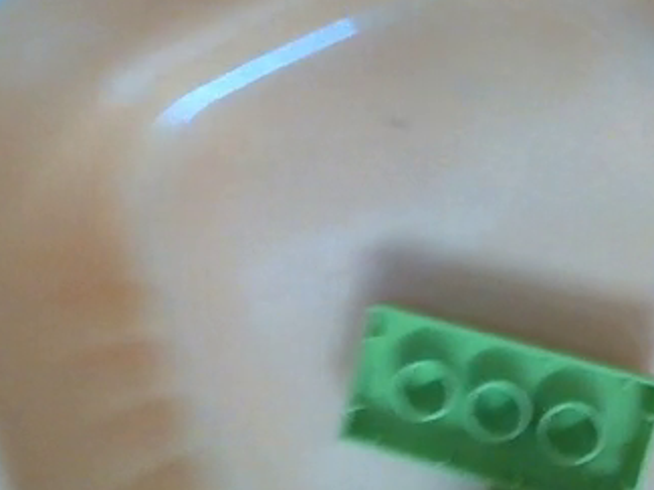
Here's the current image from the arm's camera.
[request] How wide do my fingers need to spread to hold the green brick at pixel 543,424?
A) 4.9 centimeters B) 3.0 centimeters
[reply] B
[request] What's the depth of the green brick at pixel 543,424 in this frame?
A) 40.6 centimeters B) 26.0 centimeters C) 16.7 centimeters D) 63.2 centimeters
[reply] C
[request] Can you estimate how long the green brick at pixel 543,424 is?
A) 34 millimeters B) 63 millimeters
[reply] B
